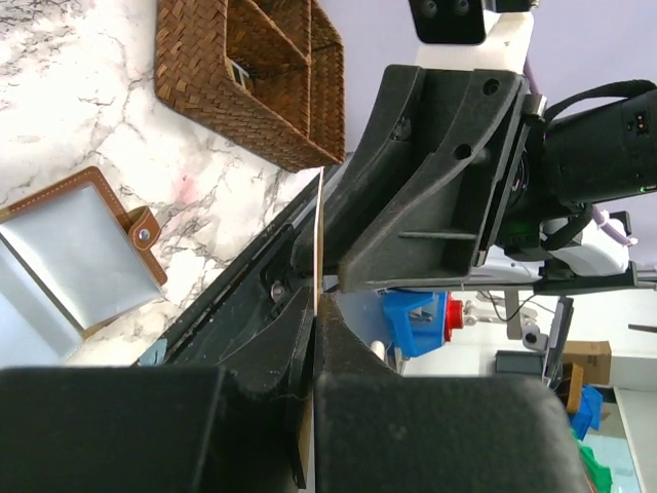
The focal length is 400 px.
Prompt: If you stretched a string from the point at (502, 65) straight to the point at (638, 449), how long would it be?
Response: approx 2953 millimetres

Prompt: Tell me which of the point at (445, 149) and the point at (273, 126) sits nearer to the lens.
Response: Should be the point at (445, 149).

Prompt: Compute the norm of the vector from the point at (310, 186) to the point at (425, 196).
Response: ~474 millimetres

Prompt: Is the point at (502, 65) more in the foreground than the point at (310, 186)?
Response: Yes.

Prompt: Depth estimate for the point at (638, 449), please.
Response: 2288 millimetres from the camera.

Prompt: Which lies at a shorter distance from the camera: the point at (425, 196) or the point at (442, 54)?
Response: The point at (425, 196) is nearer the lens.

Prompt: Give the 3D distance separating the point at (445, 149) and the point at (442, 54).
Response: Around 68 millimetres, point to point.

